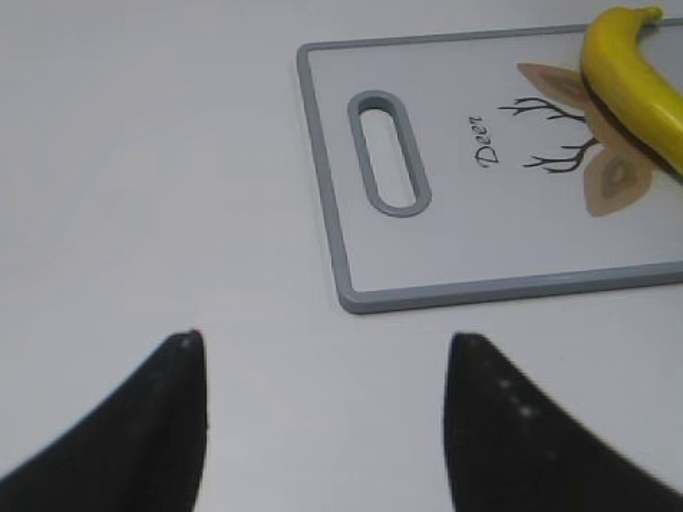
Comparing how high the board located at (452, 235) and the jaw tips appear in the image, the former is higher.
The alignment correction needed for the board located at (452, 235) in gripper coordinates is 3 inches to the right and 4 inches down.
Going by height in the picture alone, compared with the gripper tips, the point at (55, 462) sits lower.
